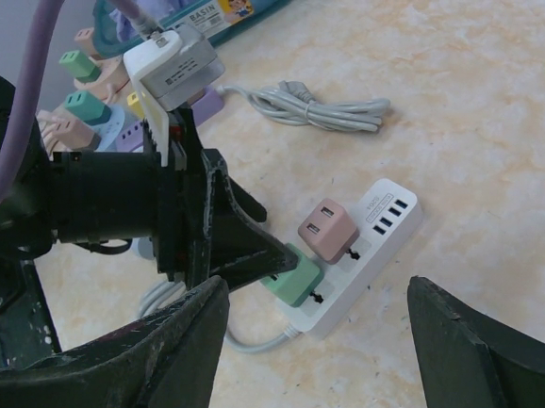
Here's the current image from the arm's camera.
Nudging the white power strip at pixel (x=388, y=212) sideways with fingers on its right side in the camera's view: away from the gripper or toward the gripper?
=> Toward the gripper.
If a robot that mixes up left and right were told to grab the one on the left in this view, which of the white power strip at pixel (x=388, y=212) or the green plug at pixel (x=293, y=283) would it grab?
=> The white power strip.
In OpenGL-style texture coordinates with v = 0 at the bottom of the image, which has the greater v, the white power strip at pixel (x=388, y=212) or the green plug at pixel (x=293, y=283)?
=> The white power strip.
